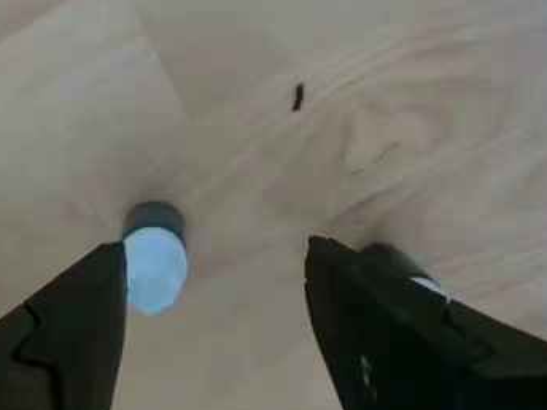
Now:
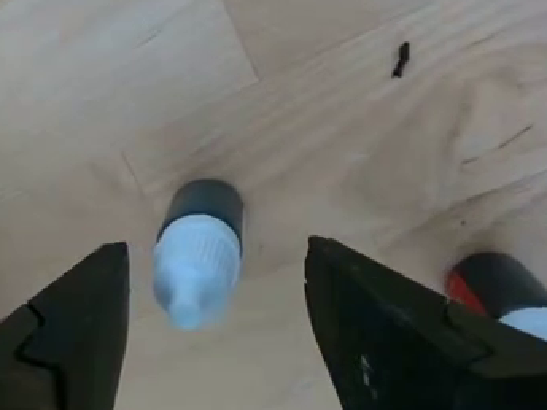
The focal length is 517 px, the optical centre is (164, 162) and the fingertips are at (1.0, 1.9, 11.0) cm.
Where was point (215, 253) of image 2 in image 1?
[165, 258]
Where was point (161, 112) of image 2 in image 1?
[110, 147]
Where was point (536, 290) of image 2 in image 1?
[416, 270]
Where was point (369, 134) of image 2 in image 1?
[279, 156]
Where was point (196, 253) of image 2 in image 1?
[149, 259]
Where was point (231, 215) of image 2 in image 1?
[177, 227]
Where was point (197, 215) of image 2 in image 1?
[150, 227]
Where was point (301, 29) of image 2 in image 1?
[220, 76]
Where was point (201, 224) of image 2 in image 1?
[153, 235]
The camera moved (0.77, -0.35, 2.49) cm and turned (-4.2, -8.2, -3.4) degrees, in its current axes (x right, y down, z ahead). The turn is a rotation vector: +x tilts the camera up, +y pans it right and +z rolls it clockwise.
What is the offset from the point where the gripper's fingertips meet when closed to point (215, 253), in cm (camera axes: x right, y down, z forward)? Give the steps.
Same point in image 1: (165, 258)
Lens distortion: small
With the camera's turn undone = (165, 258) rotated by (4.2, 8.2, 3.4) degrees = (234, 222)
Disparity in y = 222 - 253 = -31 px
Pixels from centre = 222 - 162 = 60 px
Depth = (focal length * move down - pixels from centre * move ahead) / disparity = (517 * (-0.35) - 60 * 2.49) / (-31) = (-180.95 - 149.4) / (-31) = -330.35 / (-31) = 10.7 cm
Right of the camera = (x - centre x) * depth / focal length = (215 - 164) * 10.7 / 517 = 1.1 cm
Down from the camera = (y - centre y) * depth / focal length = (253 - 162) * 10.7 / 517 = 1.9 cm
From the fingertips = (right, down, depth) - fingertips = (1.1, 1.9, 10.7) - (1.0, 1.9, 11.0) = (0.1, 0.0, -0.3) cm
Is that point where the fingertips would close? yes
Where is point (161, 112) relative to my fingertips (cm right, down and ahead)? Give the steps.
Same point in image 1: (110, 147)
Lens distortion: small
With the camera's turn undone = (110, 147) rotated by (4.2, 8.2, 3.4) degrees = (186, 108)
Disparity in x = 186 - 161 = 25 px
Pixels from centre = 186 - 164 = 22 px
Depth = (focal length * move right - pixels from centre * move ahead) / disparity = (517 * 0.77 - 22 * 2.49) / 25 = (398.09 - 54.78) / 25 = 343.31 / 25 = 13.7 cm
Right of the camera = (x - centre x) * depth / focal length = (161 - 164) * 13.7 / 517 = -0.1 cm
Down from the camera = (y - centre y) * depth / focal length = (112 - 162) * 13.7 / 517 = -1.3 cm
From the fingertips = (right, down, depth) - fingertips = (-0.1, -1.3, 13.7) - (1.0, 1.9, 11.0) = (-1.1, -3.2, 2.7) cm
Is that point where the fingertips would close? no
